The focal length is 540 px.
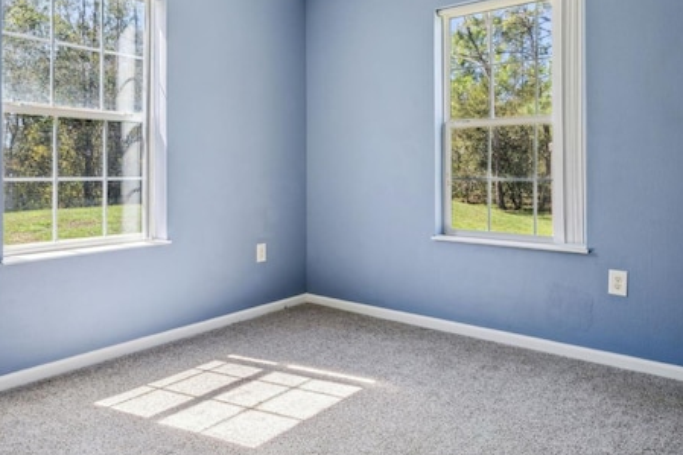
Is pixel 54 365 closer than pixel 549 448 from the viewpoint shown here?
No

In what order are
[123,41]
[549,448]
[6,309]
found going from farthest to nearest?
[123,41]
[6,309]
[549,448]

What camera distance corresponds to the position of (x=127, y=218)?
322cm

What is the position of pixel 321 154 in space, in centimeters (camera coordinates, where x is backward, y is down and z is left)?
(-423, -58, 16)

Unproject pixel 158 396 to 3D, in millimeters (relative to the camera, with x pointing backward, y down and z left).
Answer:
(-2582, 797, 870)

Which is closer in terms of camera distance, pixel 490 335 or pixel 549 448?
pixel 549 448

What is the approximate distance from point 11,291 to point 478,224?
273 cm

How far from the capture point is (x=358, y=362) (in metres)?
3.08

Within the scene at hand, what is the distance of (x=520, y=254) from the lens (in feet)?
11.0

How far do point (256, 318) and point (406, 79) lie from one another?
78.6 inches

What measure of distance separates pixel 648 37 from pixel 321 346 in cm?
247

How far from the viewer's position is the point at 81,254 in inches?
112

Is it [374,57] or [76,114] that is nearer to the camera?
[76,114]

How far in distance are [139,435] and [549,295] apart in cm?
233

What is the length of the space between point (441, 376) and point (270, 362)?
0.93 meters

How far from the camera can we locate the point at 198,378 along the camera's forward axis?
9.23 feet

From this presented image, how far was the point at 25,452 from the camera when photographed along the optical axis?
2.05 meters

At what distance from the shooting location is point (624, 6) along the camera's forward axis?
2887 millimetres

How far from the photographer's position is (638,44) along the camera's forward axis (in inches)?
113

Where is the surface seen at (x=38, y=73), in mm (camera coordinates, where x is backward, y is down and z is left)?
(-2694, -802, 1583)

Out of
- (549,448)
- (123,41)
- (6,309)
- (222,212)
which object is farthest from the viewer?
(222,212)

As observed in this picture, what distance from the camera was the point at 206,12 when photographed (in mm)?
3443

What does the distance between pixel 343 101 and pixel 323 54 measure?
0.43 metres
